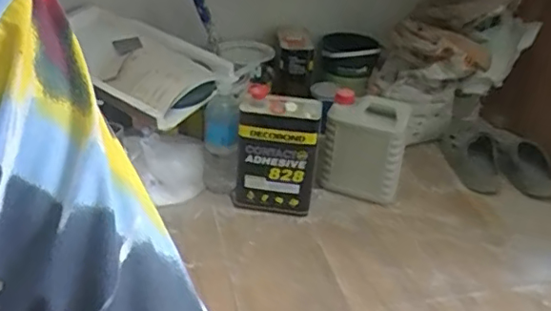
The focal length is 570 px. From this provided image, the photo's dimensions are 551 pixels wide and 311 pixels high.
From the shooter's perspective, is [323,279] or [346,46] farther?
[346,46]

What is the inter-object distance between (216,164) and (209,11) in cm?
37.4

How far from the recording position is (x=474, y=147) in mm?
1342

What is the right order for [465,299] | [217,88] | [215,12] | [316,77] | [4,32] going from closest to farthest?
[4,32]
[465,299]
[217,88]
[215,12]
[316,77]

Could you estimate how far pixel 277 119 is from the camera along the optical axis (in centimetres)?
111.3

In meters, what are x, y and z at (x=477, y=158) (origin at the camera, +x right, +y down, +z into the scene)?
(0.476, 0.008, 1.349)

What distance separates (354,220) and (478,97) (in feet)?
1.894

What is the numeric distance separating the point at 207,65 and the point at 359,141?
36.8 cm

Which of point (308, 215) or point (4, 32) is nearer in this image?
point (4, 32)

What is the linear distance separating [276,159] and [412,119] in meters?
0.498

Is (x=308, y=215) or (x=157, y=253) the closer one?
(x=157, y=253)

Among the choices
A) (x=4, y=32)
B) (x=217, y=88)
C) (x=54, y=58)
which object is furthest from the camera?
(x=217, y=88)

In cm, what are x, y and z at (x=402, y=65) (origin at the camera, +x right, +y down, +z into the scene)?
(31.4, -22.2, 140.8)

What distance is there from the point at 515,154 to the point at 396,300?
2.025 feet

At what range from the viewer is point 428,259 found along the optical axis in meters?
1.143

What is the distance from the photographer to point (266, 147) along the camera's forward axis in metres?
1.139

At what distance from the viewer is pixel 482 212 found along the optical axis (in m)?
1.276

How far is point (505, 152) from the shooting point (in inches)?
57.09

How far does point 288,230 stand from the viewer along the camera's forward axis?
3.931 feet

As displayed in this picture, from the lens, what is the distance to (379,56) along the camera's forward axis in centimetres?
150.2

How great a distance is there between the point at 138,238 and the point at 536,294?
1.073 meters

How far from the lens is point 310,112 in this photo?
3.660ft

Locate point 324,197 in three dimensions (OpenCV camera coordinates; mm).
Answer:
(111, 96, 1287)
